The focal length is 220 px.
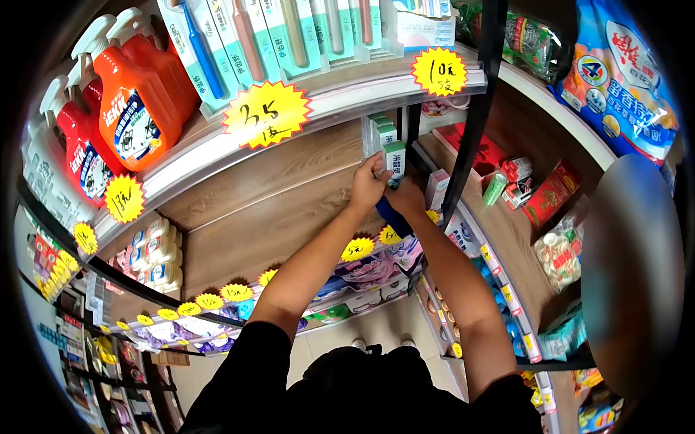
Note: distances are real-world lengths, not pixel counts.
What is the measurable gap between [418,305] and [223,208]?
53.08 inches

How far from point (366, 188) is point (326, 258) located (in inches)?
6.71

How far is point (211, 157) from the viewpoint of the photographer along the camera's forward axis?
0.709ft

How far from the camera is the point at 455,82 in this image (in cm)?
25.6

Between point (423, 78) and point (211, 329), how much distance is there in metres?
1.113

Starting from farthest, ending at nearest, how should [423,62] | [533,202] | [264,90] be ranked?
1. [533,202]
2. [423,62]
3. [264,90]

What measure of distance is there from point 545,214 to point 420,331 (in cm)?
119.7

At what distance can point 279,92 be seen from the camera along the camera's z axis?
0.209m

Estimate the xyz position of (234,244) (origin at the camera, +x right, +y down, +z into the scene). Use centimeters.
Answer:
(-37.7, 9.8, 63.1)

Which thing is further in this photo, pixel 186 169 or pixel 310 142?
pixel 310 142

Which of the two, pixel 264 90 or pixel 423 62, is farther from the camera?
pixel 423 62

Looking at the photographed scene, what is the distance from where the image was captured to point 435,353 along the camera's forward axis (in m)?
1.208

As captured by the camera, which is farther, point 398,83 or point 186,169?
point 398,83

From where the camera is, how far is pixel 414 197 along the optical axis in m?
0.495

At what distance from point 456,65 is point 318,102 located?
0.686 feet

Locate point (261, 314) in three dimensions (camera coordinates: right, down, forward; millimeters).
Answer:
(-142, 157, 298)

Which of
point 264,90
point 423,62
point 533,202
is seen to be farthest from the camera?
point 533,202

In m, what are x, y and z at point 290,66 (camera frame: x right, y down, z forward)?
(-0.088, -0.208, 0.255)

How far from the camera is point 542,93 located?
8.66 inches

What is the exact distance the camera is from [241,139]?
22.0cm

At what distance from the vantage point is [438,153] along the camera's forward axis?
2.367 ft

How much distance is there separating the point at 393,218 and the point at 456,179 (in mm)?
190

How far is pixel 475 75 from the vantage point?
0.851ft
